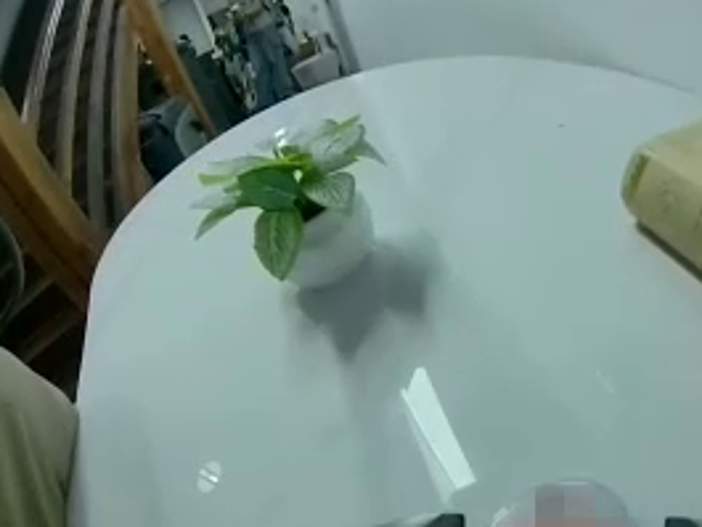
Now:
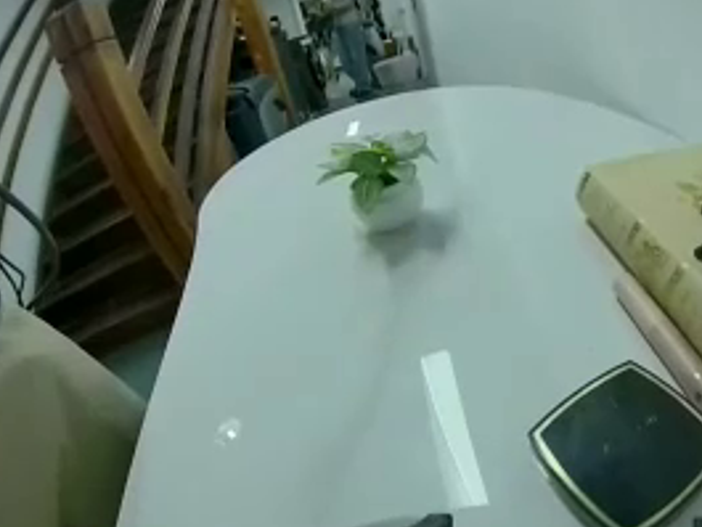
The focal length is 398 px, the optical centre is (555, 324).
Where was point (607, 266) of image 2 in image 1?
out of view
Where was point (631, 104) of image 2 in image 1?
[622, 60]
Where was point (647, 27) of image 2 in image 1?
out of view
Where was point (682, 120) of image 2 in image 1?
out of view
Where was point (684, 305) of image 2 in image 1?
out of view
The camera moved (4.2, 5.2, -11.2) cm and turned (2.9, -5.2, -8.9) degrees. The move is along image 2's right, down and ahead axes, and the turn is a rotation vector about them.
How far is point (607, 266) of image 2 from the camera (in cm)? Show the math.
Same point in image 1: out of view, so can't triangulate
Depth by eye ≈ 26.7 cm
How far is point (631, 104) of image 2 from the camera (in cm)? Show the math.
Same point in image 1: (622, 60)
Lens distortion: too large to triangulate
Depth by eye ≈ 48.0 cm
